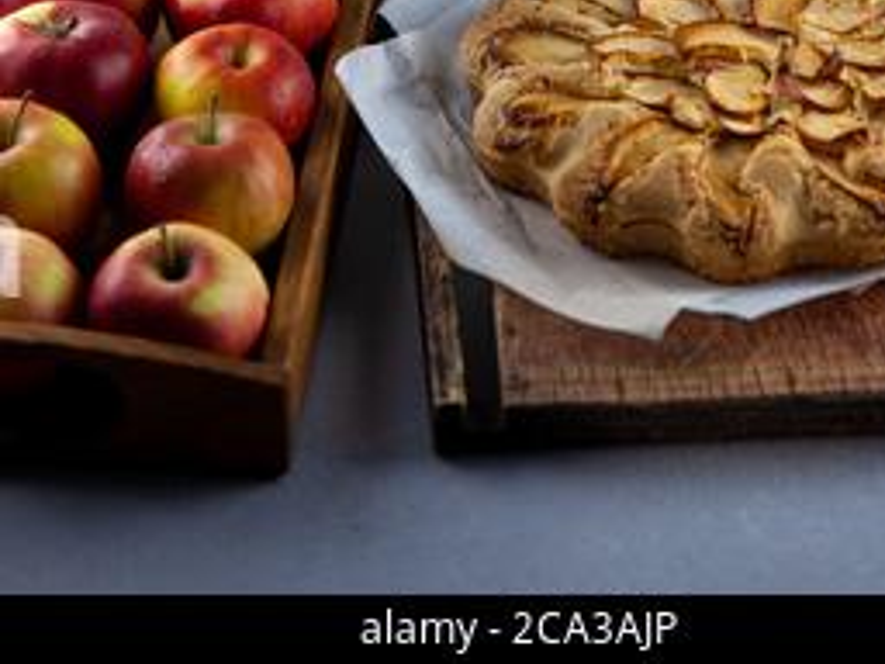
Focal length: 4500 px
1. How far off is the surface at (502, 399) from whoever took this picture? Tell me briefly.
Estimated at 1.66 m.
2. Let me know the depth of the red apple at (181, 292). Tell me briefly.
Maybe 1.66 m.
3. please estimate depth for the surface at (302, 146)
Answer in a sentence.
Its depth is about 1.79 m.
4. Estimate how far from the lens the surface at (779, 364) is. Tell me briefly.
Approximately 1.67 m.
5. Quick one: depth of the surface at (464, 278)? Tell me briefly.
1.72 m from the camera.
